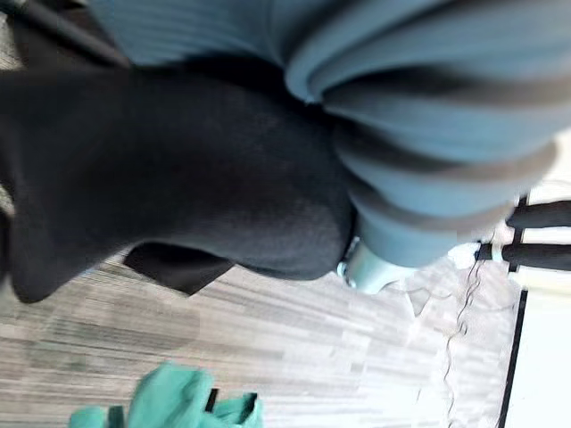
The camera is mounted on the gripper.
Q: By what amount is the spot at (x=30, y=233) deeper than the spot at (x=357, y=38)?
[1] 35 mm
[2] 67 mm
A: [2] 67 mm
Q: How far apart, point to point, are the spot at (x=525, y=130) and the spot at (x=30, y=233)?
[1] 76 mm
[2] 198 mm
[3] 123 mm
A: [2] 198 mm
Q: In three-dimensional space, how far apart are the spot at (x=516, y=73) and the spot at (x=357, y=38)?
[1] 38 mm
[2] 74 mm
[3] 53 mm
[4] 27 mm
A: [1] 38 mm
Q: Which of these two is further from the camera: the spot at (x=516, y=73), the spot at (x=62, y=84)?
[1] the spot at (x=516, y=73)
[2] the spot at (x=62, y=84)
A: [2] the spot at (x=62, y=84)
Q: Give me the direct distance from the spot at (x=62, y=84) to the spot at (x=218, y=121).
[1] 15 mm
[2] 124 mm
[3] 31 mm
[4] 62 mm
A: [4] 62 mm
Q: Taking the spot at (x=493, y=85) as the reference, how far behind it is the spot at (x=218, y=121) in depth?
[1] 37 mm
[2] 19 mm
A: [1] 37 mm
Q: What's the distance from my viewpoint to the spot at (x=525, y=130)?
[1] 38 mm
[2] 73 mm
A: [2] 73 mm
